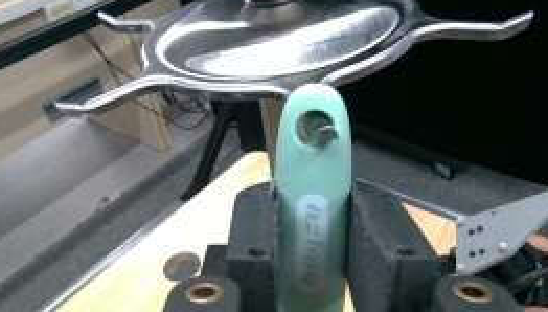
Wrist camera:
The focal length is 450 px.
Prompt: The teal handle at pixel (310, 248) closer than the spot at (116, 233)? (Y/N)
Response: Y

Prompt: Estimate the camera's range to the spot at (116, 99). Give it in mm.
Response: 124 mm

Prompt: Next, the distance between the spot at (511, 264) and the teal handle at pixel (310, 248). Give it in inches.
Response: 10.9 in

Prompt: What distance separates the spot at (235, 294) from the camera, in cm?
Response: 6.9 cm

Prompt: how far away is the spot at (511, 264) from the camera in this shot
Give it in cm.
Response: 32.7 cm

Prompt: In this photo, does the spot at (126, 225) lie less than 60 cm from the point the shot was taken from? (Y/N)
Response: N

